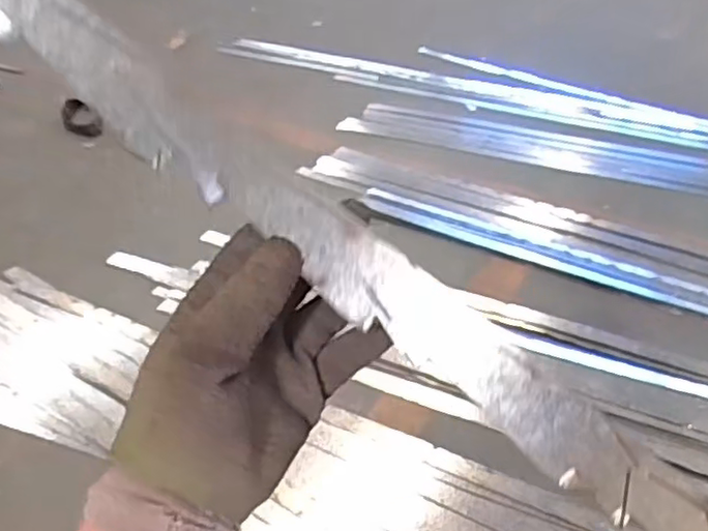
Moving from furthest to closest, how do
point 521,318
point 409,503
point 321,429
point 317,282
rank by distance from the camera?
point 521,318
point 321,429
point 409,503
point 317,282

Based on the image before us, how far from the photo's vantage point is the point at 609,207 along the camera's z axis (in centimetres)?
194.9

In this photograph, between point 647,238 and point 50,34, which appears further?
point 647,238

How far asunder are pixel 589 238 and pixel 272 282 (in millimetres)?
1720

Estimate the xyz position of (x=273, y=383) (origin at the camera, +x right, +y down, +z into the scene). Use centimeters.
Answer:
(-4.1, 6.3, 35.5)

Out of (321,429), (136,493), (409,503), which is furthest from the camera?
(321,429)

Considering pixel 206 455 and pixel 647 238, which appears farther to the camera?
pixel 647 238

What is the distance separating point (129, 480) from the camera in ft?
1.003

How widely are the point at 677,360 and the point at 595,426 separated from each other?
127.4 centimetres

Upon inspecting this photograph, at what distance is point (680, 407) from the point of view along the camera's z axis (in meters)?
1.288

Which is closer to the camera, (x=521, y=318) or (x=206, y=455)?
(x=206, y=455)

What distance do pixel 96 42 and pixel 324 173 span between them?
6.108 ft

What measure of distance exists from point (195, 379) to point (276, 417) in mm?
64

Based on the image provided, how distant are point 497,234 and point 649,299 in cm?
45.0

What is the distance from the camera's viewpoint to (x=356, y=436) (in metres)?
1.319

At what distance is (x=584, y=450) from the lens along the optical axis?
324mm

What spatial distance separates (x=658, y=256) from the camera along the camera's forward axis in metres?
1.723

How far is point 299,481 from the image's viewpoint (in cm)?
123.3

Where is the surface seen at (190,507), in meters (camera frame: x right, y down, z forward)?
(-0.074, 0.112, 0.309)

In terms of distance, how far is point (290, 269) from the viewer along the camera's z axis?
312 mm

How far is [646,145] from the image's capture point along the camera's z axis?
2230mm

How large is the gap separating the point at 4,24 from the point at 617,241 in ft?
5.606

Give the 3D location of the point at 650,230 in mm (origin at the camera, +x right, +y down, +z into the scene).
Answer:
(846, -107, 1810)
